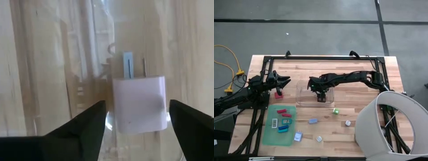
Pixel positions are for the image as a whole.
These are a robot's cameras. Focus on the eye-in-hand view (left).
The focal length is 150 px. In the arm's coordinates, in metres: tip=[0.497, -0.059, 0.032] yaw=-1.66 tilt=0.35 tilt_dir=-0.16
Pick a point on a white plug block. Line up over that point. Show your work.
White plug block: at (140, 104)
Spot straight below the gripper: (139, 103)
Gap right in the image ≈ 0.001 m
Gap up in the image ≈ 0.000 m
Image right, in the arm's axes = (cos(yaw), sin(yaw)) = (cos(-1.66), sin(-1.66)) = (-0.089, -0.996)
Image up, in the arm's axes = (-sin(yaw), cos(yaw)) = (0.996, -0.089)
Move = gap right × image right + gap up × image up = 0.001 × (-0.089, -0.996) + 0.000 × (0.996, -0.089) = (0.000, -0.001) m
New position = tip + move = (0.497, -0.059) + (0.000, -0.001) = (0.497, -0.060) m
Length of the move = √(0.000² + (-0.001)²) = 0.001 m
Lined up to begin with (within 0.02 m)? 0.001 < 0.02, so yes
